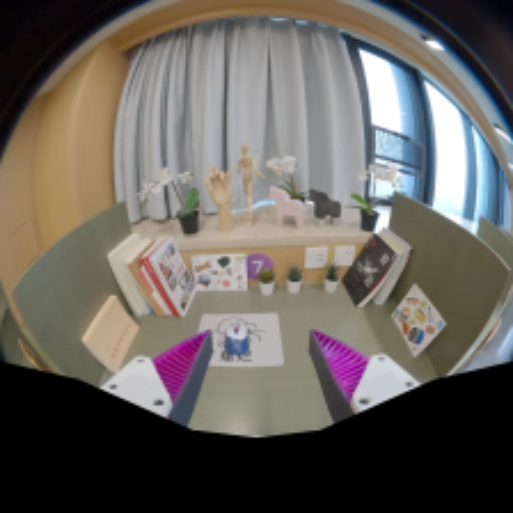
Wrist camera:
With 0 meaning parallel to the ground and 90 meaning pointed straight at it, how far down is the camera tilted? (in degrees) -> 29
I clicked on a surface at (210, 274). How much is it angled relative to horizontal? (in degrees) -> 81
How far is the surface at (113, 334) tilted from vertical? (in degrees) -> 11
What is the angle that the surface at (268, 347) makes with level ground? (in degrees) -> 0
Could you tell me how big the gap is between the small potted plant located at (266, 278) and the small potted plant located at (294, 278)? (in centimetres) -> 5.4
